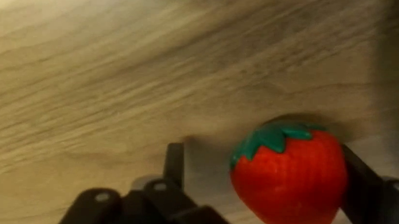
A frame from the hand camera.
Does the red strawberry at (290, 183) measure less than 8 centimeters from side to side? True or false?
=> True
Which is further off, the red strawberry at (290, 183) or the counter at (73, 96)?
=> The counter
